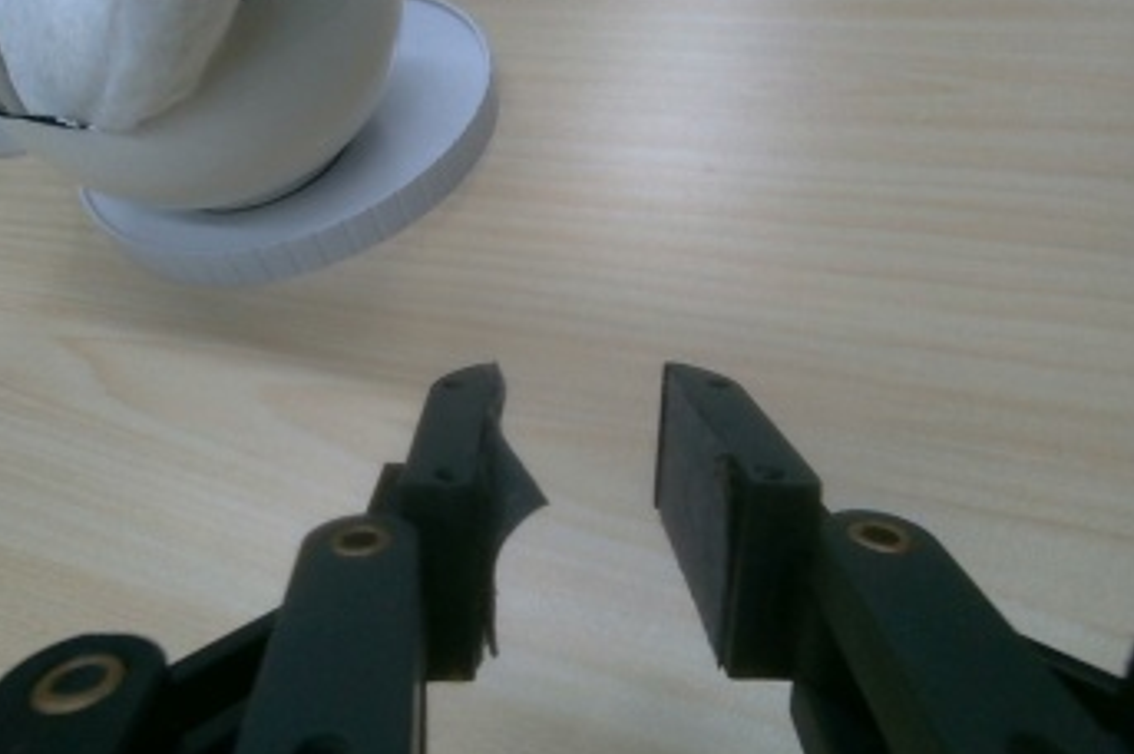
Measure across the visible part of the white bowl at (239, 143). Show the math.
Physical size ≈ 10.4 cm
Opposite edges: (87, 183), (394, 28)
Size in the image = √((394 − 87)² + (183 − 28)²) = 344 px
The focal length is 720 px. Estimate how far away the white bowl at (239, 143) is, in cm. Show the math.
Distance from the camera = focal length × physical size ÷ size in the image = 720 × 10.4 ÷ 344 = 21.8 cm
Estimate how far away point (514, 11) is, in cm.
31.2
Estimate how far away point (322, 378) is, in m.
0.216
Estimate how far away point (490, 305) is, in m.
0.221
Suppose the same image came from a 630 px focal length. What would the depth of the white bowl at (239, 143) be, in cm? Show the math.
Distance from the camera = focal length × physical size ÷ size in the image = 630 × 10.4 ÷ 344 = 19.0 cm
